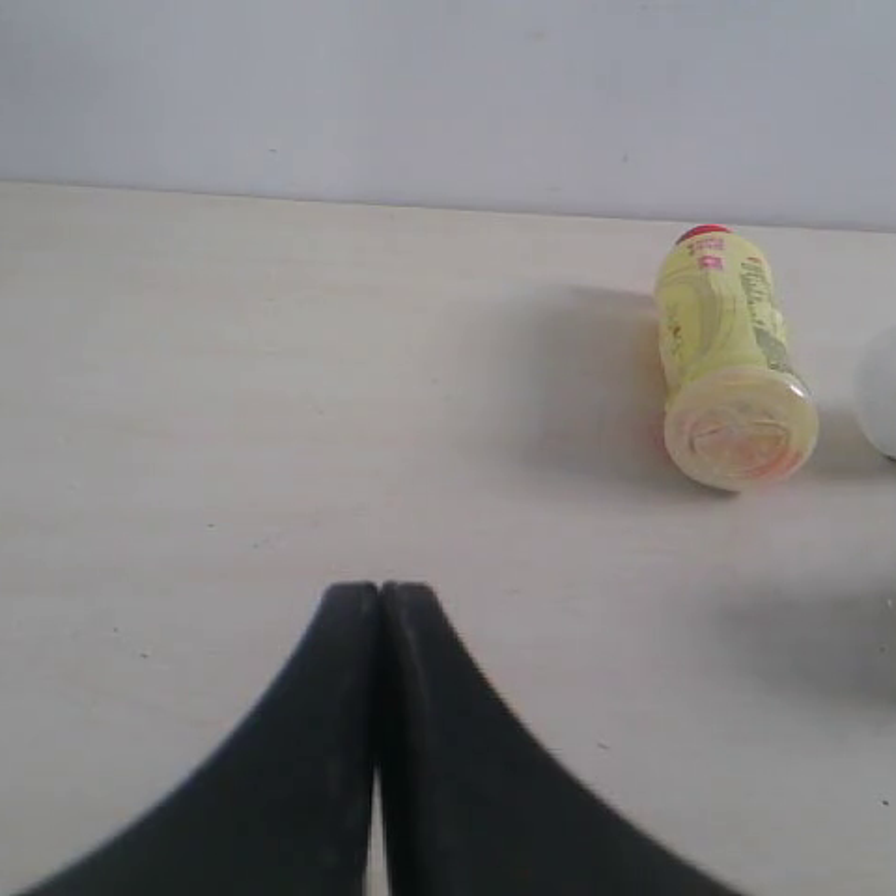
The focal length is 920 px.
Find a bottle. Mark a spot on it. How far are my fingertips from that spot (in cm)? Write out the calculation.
Where the fingertips would meet: pixel (392, 651), depth ≈ 12.0 cm
Bottle: pixel (742, 415), depth ≈ 38.1 cm
Ahead = object depth − fingertip depth = 38.1 − 12.0 = 26.1 cm
Right of the fingertips ≈ 14.8 cm
Down from the fingertips ≈ -2.8 cm
Distance = √(ahead² + right² + down²) = √(26.1² + 14.8² + (-2.8)²) = 30.1 cm
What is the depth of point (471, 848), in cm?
6.3
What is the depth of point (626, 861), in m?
0.062
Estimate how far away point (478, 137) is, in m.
0.625
